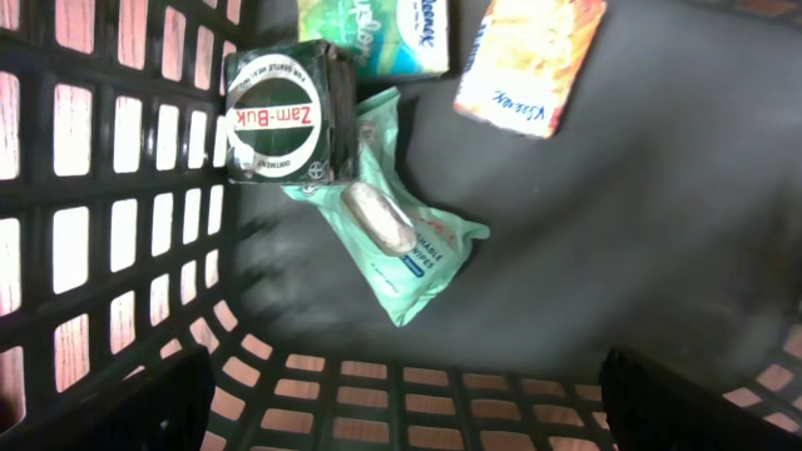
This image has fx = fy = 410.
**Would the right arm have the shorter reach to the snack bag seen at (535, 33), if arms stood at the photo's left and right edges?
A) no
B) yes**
B

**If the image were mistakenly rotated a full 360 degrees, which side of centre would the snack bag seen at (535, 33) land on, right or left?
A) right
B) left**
A

